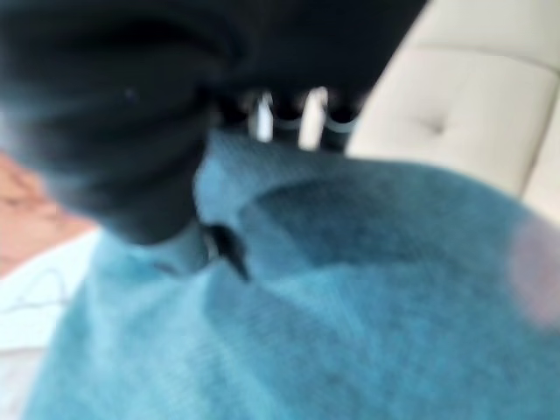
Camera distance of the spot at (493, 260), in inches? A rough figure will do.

approximately 4 in

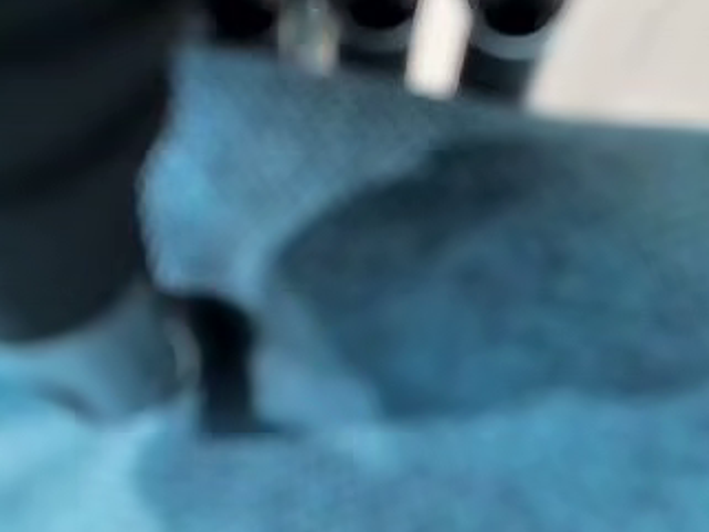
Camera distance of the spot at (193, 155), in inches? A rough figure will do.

approximately 4 in

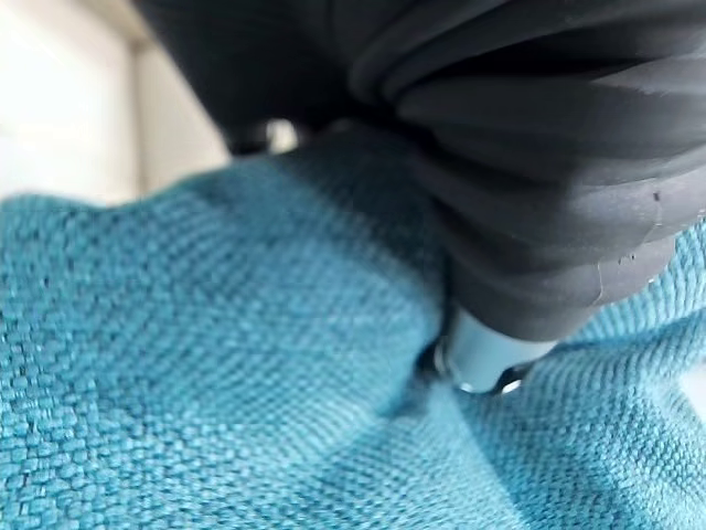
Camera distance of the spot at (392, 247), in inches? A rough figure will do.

approximately 3 in

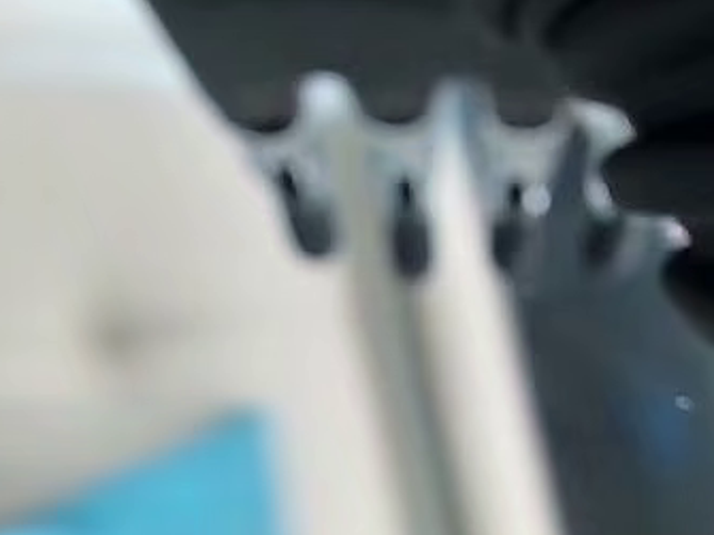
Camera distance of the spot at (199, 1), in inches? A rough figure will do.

approximately 4 in

